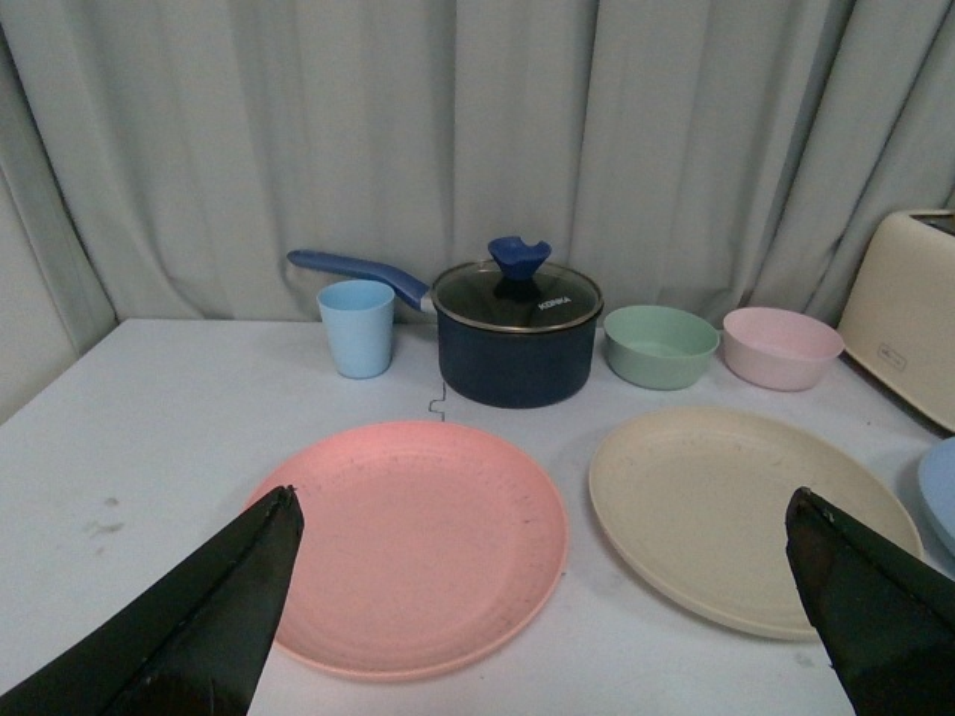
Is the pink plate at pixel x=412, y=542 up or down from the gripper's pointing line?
down

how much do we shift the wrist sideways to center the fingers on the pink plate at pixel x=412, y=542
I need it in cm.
left 5.4

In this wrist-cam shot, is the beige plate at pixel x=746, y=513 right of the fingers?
Yes

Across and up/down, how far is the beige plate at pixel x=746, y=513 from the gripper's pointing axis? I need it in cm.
right 19.6, then down 25.2

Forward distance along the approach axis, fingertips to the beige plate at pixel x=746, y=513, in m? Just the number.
0.256

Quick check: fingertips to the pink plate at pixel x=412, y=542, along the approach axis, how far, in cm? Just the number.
22.9

